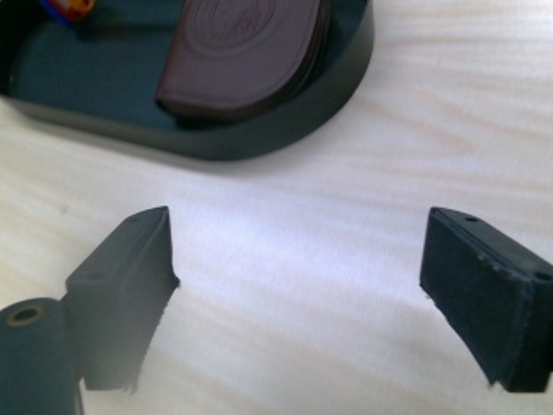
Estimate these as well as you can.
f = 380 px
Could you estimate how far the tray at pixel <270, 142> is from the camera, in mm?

189 mm

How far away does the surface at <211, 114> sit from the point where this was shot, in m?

0.191 m

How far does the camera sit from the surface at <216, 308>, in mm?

172 mm

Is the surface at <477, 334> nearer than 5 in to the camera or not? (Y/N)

Y

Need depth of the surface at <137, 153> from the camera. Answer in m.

0.223 m

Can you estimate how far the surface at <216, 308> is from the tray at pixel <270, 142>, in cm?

8.4 cm

